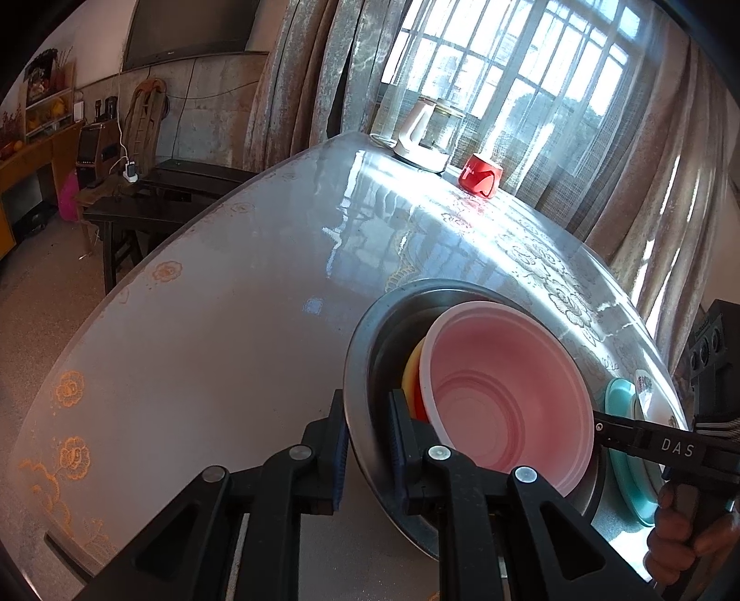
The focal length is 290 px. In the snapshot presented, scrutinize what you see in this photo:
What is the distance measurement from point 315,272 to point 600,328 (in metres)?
0.455

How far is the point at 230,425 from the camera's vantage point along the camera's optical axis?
0.436 ft

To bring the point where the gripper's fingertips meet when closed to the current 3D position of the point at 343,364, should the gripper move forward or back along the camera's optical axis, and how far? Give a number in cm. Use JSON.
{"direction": "forward", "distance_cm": 5.1}

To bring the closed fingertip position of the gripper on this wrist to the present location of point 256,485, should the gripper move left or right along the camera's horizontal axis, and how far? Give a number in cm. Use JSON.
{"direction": "left", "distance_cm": 3.2}

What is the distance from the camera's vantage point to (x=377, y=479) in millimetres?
91

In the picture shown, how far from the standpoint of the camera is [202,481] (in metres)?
0.060

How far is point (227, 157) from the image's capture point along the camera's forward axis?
3.676 feet

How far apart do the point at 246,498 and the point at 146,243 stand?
1.529 m

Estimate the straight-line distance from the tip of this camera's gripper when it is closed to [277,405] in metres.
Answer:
0.055

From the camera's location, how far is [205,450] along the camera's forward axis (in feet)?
0.391

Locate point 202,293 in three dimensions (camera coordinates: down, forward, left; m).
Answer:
(-0.022, 0.183, 0.121)

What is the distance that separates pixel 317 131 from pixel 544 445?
1058 mm

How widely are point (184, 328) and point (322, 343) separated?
0.096m

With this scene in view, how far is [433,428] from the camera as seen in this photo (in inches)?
3.78

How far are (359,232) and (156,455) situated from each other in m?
0.273

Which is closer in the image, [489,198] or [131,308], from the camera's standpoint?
[131,308]

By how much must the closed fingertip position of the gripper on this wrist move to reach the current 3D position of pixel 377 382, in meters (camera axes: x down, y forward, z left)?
(-0.007, 0.001, -0.005)

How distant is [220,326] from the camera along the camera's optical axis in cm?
17.2

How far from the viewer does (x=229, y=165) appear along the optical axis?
3.762ft

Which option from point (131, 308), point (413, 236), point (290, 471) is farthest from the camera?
point (413, 236)

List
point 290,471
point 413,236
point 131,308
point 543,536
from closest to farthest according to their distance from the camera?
point 543,536 < point 290,471 < point 131,308 < point 413,236

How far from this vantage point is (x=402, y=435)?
8.7 cm

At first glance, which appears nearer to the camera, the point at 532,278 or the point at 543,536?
the point at 543,536

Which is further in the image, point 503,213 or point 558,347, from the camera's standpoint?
point 503,213

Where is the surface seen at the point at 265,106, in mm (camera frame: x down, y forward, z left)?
(-867, 837, 409)

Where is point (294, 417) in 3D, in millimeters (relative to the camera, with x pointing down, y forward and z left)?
(52, 149, 41)

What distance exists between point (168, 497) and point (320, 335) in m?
0.141
